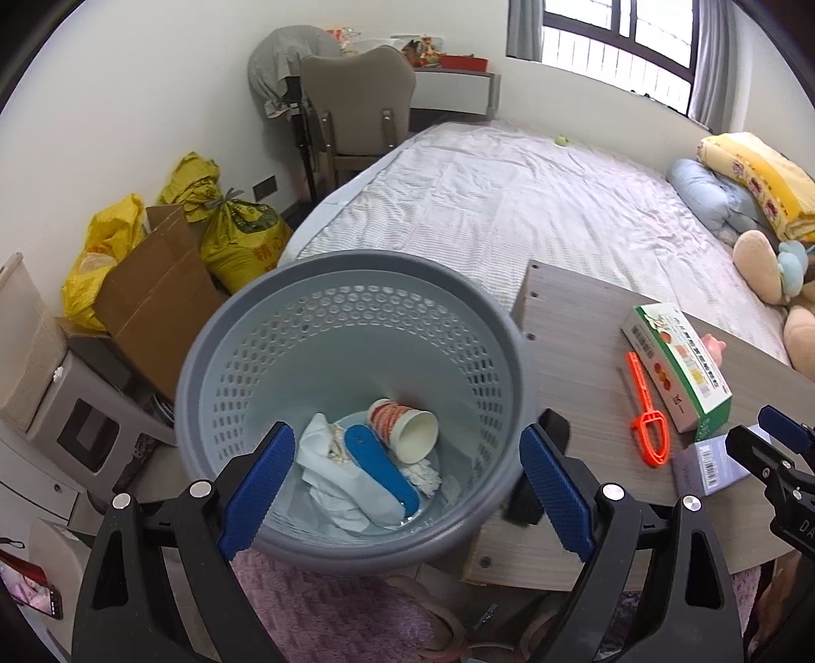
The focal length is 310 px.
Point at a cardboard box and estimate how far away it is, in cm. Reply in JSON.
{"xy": [159, 296], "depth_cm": 68.0}
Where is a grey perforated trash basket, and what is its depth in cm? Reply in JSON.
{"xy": [329, 334], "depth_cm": 34.0}
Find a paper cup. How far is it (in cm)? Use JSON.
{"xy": [408, 431], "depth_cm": 37.5}
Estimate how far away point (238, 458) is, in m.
0.081
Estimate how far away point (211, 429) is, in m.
0.199
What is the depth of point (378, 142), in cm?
105.6
